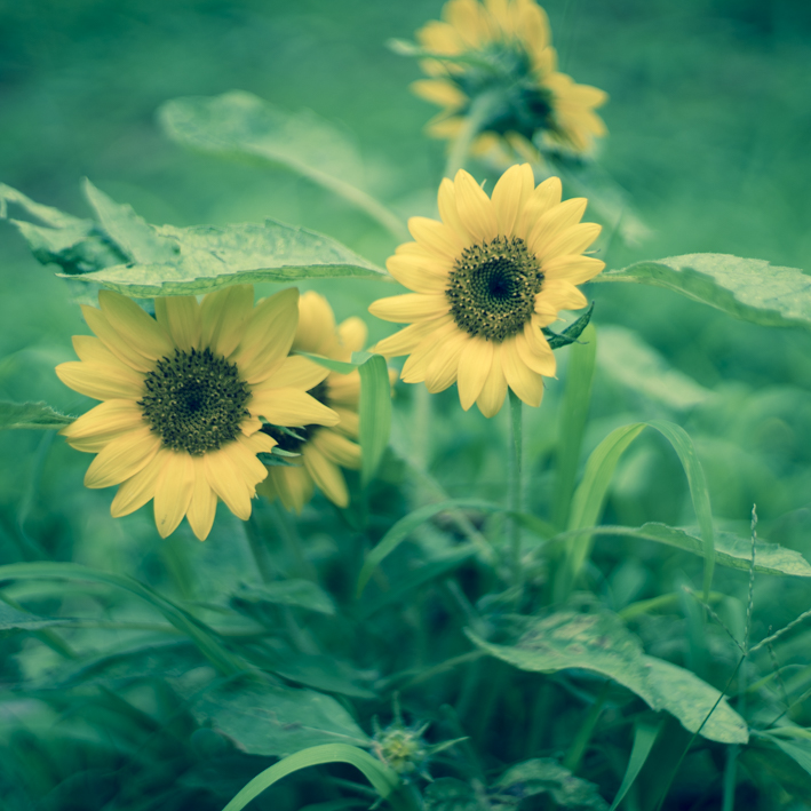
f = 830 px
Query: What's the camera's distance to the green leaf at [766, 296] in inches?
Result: 10.0 inches
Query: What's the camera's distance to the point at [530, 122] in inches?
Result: 16.0 inches
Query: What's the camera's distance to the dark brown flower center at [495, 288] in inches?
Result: 11.9 inches
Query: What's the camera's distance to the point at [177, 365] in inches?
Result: 12.4 inches
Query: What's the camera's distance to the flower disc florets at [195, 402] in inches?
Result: 12.3 inches
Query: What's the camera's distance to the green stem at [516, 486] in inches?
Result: 13.2 inches
